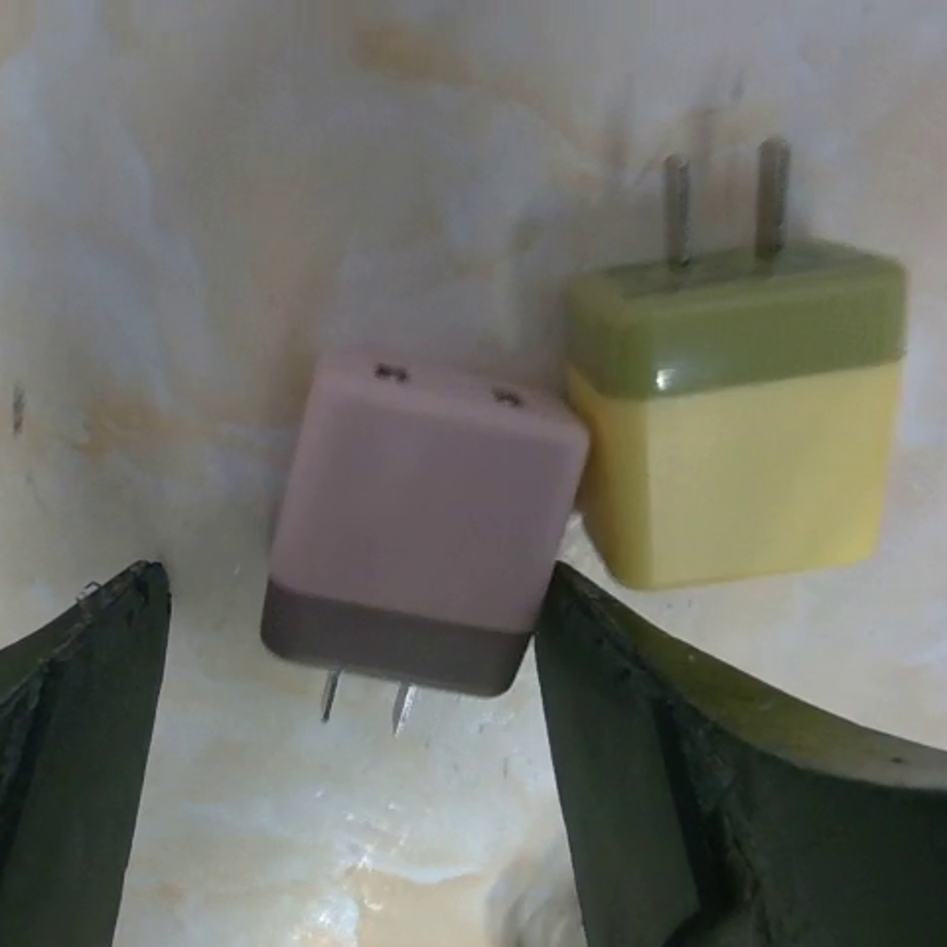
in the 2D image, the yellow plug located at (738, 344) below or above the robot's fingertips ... above
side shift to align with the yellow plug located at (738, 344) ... right by 0.051 meters
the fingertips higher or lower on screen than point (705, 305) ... lower
